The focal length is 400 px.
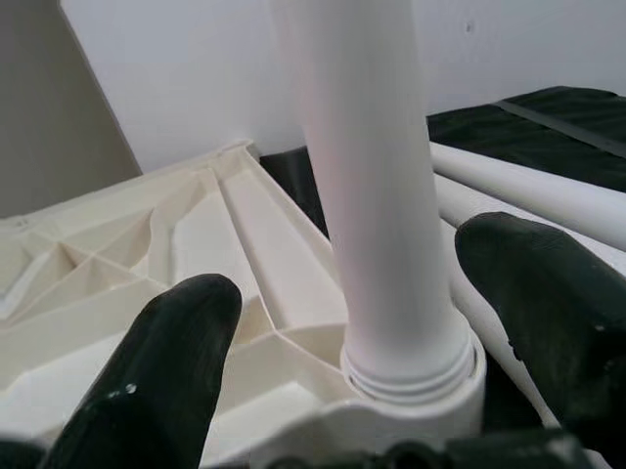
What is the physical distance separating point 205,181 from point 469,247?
47.5 cm

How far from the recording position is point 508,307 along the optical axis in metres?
0.08

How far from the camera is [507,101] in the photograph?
0.55 meters

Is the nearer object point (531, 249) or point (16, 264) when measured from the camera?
point (531, 249)

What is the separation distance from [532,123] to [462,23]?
0.15 meters

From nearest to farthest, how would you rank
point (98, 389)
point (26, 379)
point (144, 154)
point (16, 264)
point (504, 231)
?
point (98, 389) < point (504, 231) < point (26, 379) < point (16, 264) < point (144, 154)

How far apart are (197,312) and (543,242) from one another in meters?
0.07

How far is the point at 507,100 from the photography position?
54.6 centimetres

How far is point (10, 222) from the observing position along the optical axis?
1.466 feet

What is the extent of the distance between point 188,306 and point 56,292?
0.28 metres

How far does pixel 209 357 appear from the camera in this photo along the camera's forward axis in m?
0.08

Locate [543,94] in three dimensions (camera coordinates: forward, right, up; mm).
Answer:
(540, 314, 185)

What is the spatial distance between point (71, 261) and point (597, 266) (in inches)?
15.82

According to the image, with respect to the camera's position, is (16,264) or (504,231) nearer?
(504,231)

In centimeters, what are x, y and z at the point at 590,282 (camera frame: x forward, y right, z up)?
(6.4, 4.5, -0.9)

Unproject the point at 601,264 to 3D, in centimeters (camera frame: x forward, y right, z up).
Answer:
(6.9, 5.0, -0.6)

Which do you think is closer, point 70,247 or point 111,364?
point 111,364

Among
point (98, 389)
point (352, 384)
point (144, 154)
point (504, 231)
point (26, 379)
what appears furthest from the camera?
point (144, 154)

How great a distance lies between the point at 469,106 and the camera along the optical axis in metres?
0.55

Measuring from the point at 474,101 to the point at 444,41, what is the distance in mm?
92

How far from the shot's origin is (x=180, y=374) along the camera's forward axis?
0.07m

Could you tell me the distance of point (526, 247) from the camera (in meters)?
0.08

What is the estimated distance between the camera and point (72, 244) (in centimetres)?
39.1
